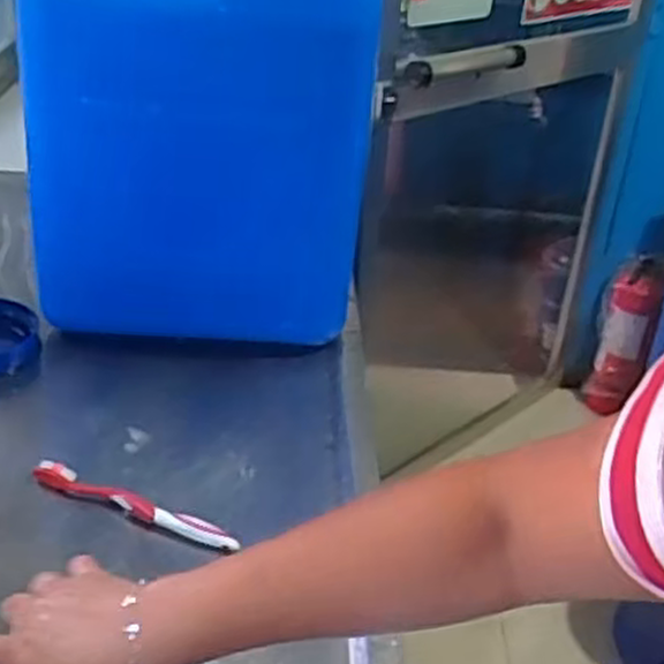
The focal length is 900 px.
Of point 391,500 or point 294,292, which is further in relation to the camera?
point 294,292

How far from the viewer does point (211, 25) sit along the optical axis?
79.0cm

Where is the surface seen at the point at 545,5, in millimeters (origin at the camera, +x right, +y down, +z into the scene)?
(430, -657, 1804)

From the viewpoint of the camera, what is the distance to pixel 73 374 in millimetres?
909

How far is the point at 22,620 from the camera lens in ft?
1.801

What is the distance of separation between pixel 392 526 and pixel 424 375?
2.121 metres

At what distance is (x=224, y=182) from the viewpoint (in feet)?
2.894

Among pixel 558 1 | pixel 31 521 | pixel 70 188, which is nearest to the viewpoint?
pixel 31 521

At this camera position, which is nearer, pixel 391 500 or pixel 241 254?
pixel 391 500

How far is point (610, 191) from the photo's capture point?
2315 millimetres

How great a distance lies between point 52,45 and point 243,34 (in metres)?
0.164

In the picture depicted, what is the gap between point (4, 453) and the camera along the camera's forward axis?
2.655ft

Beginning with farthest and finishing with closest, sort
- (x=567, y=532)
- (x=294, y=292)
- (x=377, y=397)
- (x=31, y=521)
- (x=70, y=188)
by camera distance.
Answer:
(x=377, y=397), (x=294, y=292), (x=70, y=188), (x=31, y=521), (x=567, y=532)

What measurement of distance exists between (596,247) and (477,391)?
1.681ft

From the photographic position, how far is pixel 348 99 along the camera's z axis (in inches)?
34.28

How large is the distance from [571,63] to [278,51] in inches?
50.47

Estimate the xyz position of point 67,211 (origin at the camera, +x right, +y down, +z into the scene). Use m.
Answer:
(-0.252, -0.115, 0.870)

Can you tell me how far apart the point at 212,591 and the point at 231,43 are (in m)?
0.499

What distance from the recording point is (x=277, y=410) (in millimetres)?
882

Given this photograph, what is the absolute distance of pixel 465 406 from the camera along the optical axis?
2476 millimetres

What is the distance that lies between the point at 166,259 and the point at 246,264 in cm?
8.0

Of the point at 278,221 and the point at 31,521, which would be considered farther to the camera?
the point at 278,221

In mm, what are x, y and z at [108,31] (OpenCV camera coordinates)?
(-191, -257, 782)
